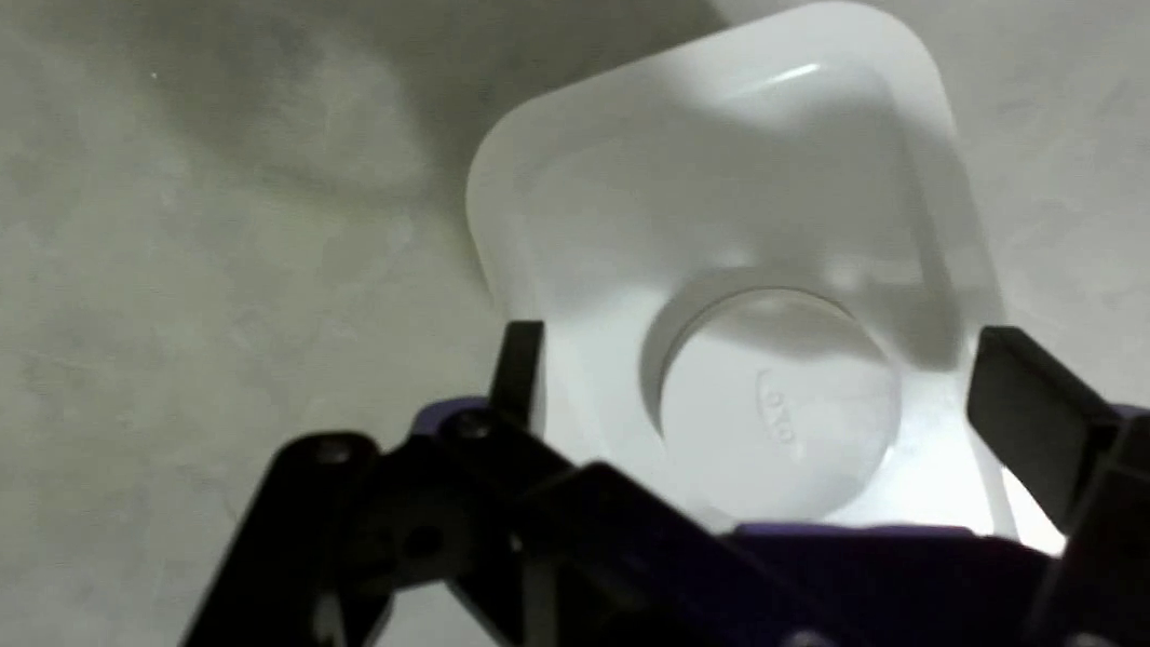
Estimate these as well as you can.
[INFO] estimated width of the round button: 51mm
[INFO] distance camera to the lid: 172mm
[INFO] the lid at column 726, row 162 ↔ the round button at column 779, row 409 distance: 56mm
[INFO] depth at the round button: 175mm
